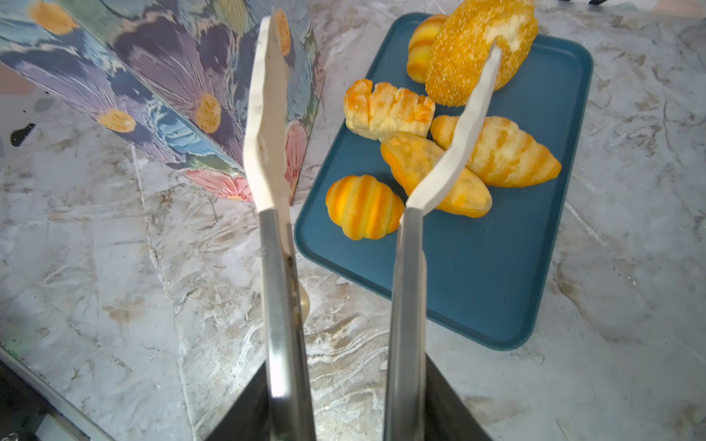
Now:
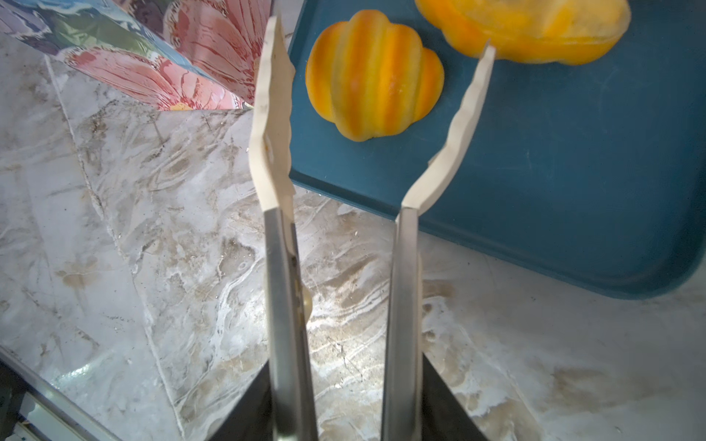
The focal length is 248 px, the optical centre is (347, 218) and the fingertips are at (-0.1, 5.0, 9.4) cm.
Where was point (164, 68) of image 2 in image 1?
[238, 180]
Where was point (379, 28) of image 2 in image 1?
[373, 186]
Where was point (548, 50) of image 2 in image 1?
[455, 210]
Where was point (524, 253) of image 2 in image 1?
[447, 319]
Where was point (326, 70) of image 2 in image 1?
[341, 200]
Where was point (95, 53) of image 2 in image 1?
[201, 170]
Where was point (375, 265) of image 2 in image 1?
[359, 320]
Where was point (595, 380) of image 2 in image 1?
[487, 403]
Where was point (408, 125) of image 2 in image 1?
[384, 235]
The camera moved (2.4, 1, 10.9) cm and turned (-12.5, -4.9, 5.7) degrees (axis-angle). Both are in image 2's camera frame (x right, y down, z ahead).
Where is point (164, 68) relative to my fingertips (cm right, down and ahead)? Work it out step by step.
Same point in image 1: (238, 180)
Lens distortion: small
Without the rotation = (238, 180) rotated by (12.5, 4.9, -5.7) degrees = (251, 135)
Parallax in x = 251 − 164 = 87 px
Pixels from centre = 251 − 347 = -96 px
Depth = (focal length × move right − pixels from centre × move ahead) ÷ parallax = (248 × 2.4 − (-96) × 10.9) ÷ 87 = (595.2 − (-1046.4)) ÷ 87 = 1641.6 ÷ 87 = 18.9 cm
Right of the camera ≈ -14.0 cm
Down from the camera ≈ -10.7 cm
Offset = (right, down, depth) − fingertips = (-14.0, -10.7, 18.9) − (-0.1, 5.0, 9.4) = (-13.9, -15.7, 9.5) cm
Is that point where the fingertips would close? no
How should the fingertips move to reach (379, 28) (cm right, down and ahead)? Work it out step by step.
Same point in image 1: (373, 186)
Lens distortion: small
Without the rotation = (373, 186) rotated by (12.5, 4.9, -5.7) degrees = (390, 124)
Parallax in y = 124 − 28 = 96 px
Pixels from centre = 124 − 218 = -94 px
Depth = (focal length × move down − pixels from centre × move ahead) ÷ parallax = (248 × 1 − (-94) × 10.9) ÷ 96 = (248 − (-1024.6)) ÷ 96 = 1272.6 ÷ 96 = 13.3 cm
Right of the camera ≈ 1.7 cm
Down from the camera ≈ -9.6 cm
Offset = (right, down, depth) − fingertips = (1.7, -9.6, 13.3) − (-0.1, 5.0, 9.4) = (1.8, -14.6, 3.9) cm
Is that point where the fingertips would close? no
